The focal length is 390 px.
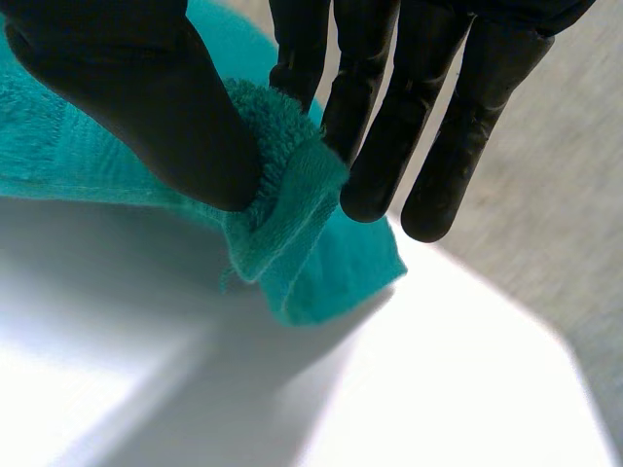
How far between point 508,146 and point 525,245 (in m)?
0.160

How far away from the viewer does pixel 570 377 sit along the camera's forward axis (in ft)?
1.679

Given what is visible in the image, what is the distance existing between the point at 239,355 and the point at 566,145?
1.791 feet

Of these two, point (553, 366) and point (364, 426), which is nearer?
point (364, 426)

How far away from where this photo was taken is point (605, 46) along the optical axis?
0.498 meters

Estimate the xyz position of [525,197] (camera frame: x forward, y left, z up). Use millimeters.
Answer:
(586, -334, 50)

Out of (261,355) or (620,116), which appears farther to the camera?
(620,116)

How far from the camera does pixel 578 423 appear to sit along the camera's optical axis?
1.388ft

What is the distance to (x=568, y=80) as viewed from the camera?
0.523m

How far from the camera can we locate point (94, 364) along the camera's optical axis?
0.215 m

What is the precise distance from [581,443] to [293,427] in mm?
346

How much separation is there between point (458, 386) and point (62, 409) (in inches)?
12.44

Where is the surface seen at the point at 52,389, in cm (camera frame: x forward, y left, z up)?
(19.4, 13.1, -8.2)

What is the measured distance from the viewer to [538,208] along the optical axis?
22.94 inches

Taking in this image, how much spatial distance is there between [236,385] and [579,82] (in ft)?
1.916

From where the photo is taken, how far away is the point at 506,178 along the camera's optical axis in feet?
1.927

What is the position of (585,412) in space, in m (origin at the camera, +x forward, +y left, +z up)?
(0.456, -0.333, -0.219)

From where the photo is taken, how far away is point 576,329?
0.611 m

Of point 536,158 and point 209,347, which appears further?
point 536,158

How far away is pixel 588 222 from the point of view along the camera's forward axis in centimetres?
56.3

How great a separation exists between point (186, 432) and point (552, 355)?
0.534 m
